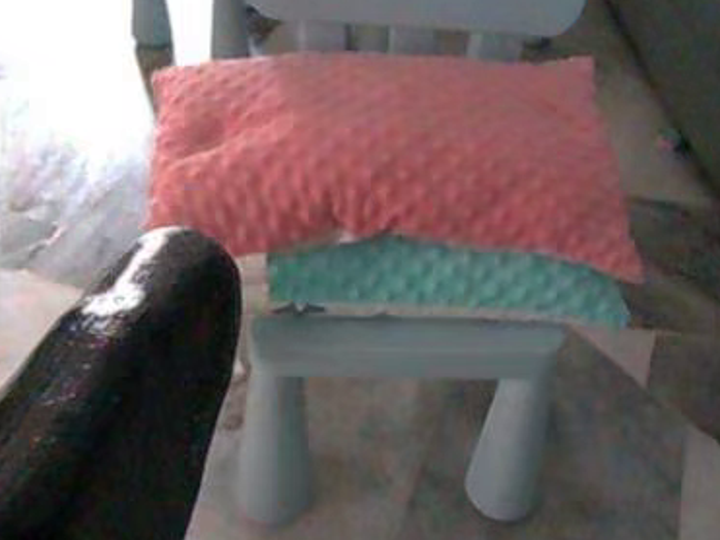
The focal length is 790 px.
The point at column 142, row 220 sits 125.0 centimetres from the camera.
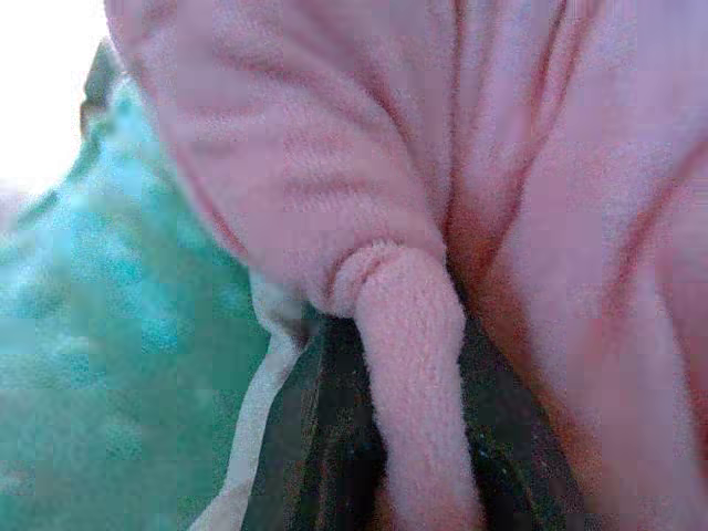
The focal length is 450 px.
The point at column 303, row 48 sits 7.4 centimetres from the camera.
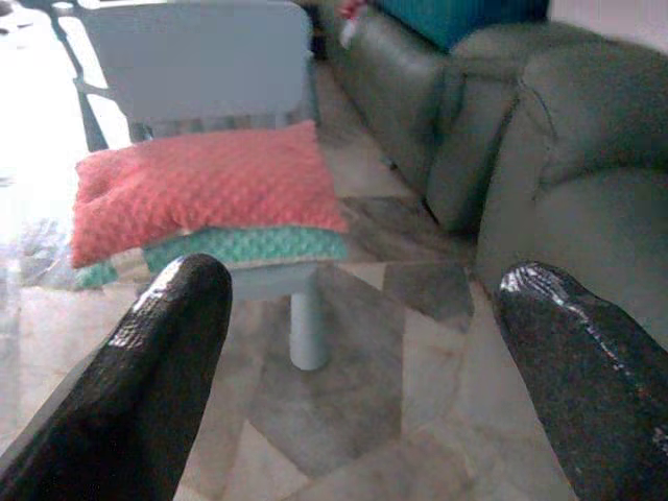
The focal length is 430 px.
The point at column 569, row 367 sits 7.5 centimetres from the camera.
